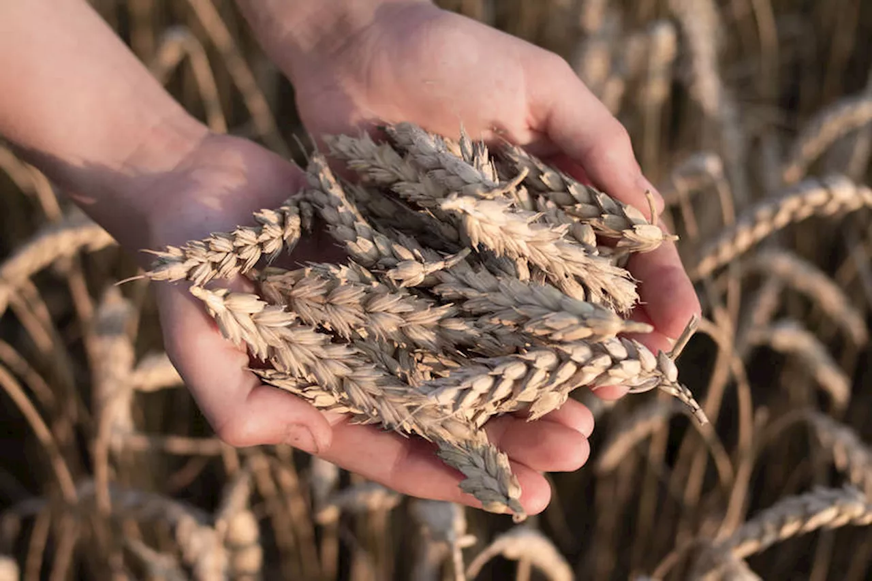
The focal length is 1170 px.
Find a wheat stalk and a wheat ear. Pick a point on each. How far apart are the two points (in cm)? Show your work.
Wheat stalk: at (554, 377), depth ≈ 40.6 cm
Wheat ear: at (358, 388), depth ≈ 44.4 cm
Difference across the image ≈ 7.1 cm
Depth difference = 44.4 − 40.6 = 3.8 cm
Total distance = √(difference across the image² + depth difference²) = √(7.1² + 3.8²) = 8.1 cm
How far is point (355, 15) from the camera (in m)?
0.58
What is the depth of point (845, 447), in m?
0.55
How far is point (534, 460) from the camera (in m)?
0.46
